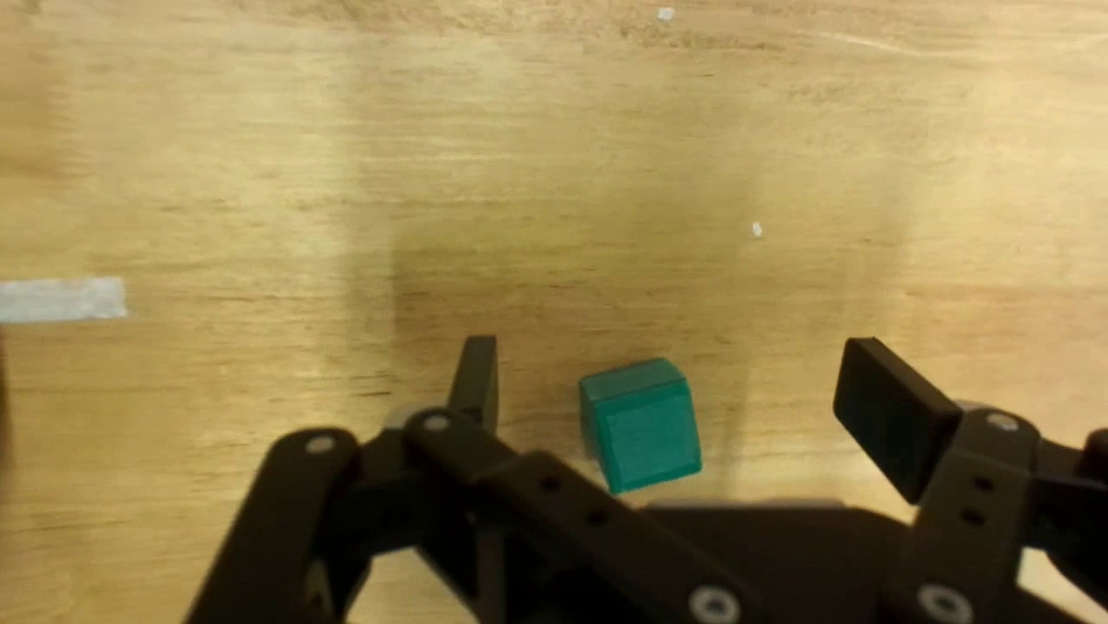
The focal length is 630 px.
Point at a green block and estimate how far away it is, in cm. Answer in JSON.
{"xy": [640, 436], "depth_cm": 20.7}
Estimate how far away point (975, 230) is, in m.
0.24
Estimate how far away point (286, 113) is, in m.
0.19
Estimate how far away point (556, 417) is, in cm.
23.1
